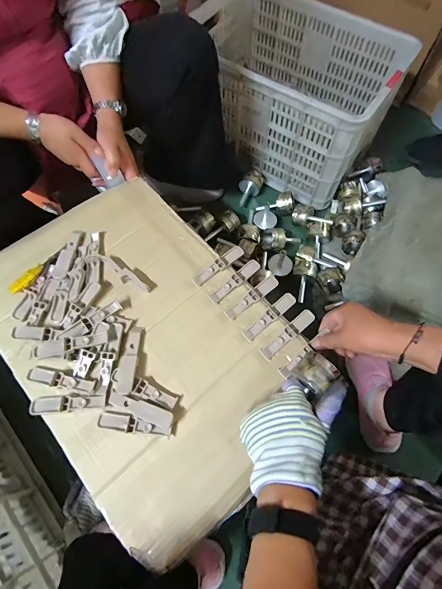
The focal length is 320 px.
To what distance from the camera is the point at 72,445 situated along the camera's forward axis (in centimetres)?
43.6

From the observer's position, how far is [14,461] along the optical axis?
2.177 feet

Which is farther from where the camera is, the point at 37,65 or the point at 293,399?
the point at 37,65

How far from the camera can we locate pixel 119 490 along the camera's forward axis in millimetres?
411

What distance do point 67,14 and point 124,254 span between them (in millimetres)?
435

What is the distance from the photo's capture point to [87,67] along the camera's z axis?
1.902ft

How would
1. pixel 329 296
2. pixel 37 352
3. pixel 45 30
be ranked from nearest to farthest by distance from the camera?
pixel 37 352 < pixel 45 30 < pixel 329 296

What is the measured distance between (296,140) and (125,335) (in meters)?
0.612

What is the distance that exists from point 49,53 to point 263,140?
0.497 metres

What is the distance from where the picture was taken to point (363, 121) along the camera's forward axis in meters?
0.632

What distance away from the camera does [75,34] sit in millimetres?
569

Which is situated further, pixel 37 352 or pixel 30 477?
pixel 30 477

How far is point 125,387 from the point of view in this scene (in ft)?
1.494

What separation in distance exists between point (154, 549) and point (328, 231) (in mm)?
727

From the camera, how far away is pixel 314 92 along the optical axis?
99.2 centimetres

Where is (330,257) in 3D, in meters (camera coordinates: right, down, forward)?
(0.288, -0.098, 0.839)

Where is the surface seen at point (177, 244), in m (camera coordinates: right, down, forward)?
(-0.073, -0.087, 0.552)

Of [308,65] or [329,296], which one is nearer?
[329,296]

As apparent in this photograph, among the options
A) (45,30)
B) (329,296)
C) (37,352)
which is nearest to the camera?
(37,352)

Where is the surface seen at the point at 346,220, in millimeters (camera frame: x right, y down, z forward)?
(328, -194, 826)

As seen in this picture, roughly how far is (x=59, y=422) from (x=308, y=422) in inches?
12.72

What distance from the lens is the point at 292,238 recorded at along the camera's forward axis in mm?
866

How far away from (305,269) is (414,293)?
0.239m
